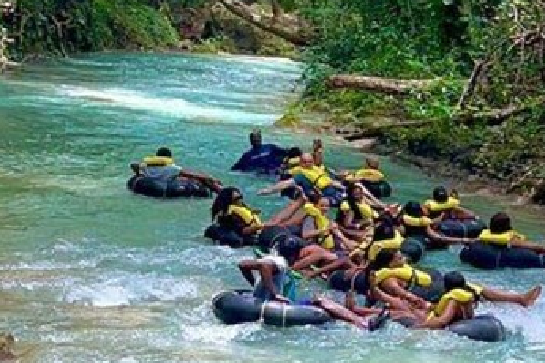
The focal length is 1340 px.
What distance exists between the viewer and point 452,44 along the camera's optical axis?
25415 mm

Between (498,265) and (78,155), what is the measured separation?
893cm

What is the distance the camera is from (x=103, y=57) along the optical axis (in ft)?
131

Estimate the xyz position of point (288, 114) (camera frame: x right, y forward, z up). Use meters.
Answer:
(0.32, 26.33, 1.32)

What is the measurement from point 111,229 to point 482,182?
6.38m

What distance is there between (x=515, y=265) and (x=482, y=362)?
350cm

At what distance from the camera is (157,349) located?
989cm

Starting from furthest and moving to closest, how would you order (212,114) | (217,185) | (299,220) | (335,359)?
(212,114), (217,185), (299,220), (335,359)

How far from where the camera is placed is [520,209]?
56.7 ft

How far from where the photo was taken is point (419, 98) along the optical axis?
831 inches

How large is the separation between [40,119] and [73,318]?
14.2 metres

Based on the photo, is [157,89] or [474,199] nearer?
[474,199]

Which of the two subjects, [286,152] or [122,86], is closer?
[286,152]

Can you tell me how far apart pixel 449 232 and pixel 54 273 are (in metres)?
4.61

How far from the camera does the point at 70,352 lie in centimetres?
954

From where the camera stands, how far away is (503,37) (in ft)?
66.1

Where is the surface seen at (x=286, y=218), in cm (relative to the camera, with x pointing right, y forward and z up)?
(16, 1461, -40)

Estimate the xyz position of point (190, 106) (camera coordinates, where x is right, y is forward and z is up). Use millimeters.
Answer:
(-1742, 28763, 1604)

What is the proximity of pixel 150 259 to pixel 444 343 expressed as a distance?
12.9 ft

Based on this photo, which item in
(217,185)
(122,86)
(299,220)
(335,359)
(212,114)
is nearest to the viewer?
(335,359)

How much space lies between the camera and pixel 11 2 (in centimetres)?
2697

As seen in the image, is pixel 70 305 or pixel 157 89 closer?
pixel 70 305

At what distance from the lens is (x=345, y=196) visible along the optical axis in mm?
15651
